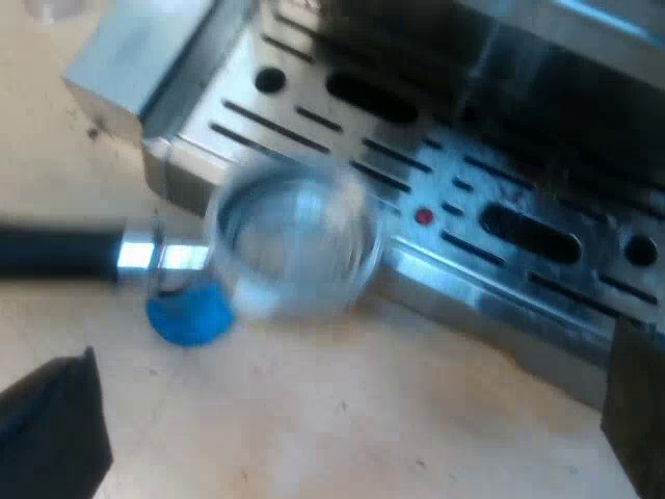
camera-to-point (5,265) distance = 270 mm
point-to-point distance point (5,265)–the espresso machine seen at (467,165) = 234 mm
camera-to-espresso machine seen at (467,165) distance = 353 mm
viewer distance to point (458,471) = 355 mm
